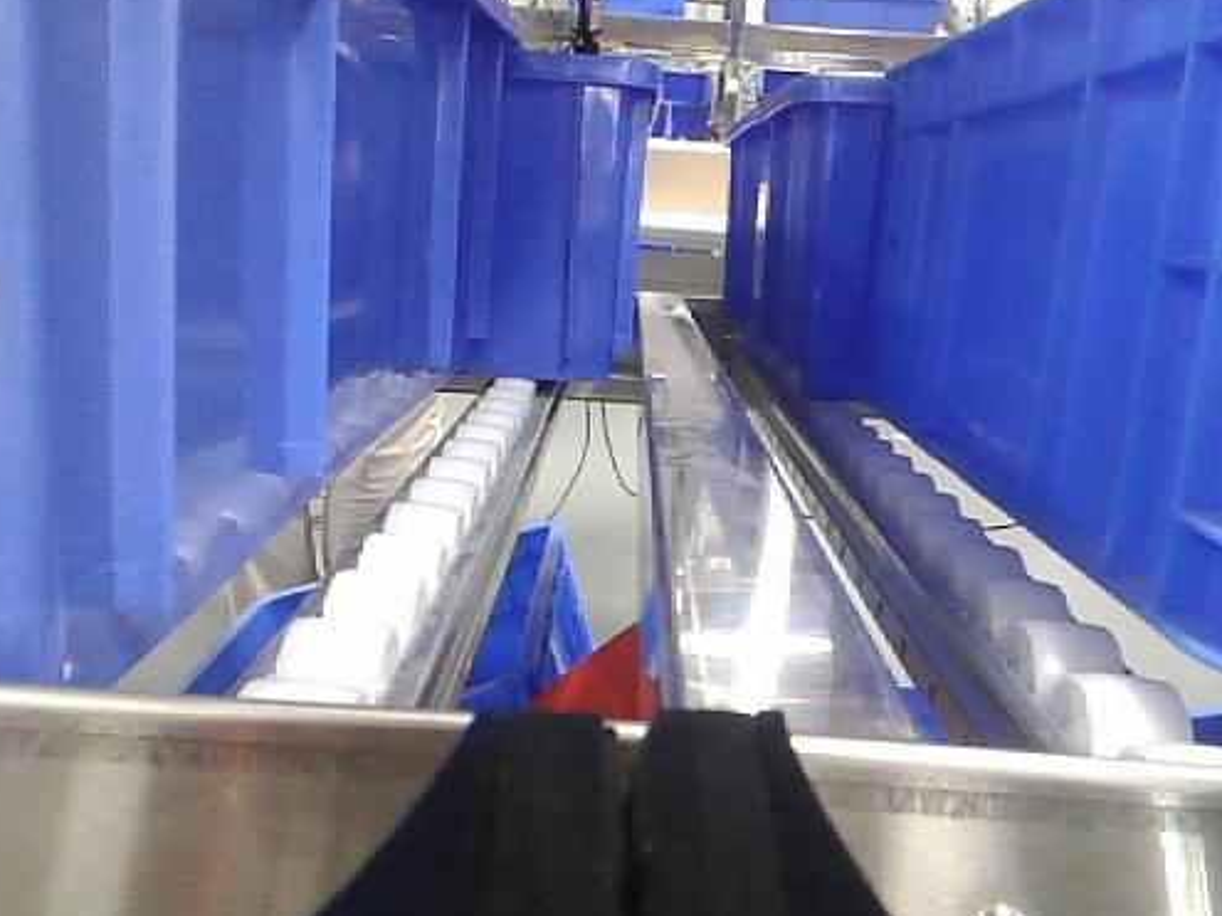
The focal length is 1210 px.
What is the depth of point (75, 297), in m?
0.223
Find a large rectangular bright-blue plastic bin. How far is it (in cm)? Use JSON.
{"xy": [806, 309], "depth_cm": 65.1}
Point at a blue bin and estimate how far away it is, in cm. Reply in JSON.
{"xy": [551, 317], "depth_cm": 68.1}
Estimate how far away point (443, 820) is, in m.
0.087
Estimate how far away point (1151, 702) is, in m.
0.264
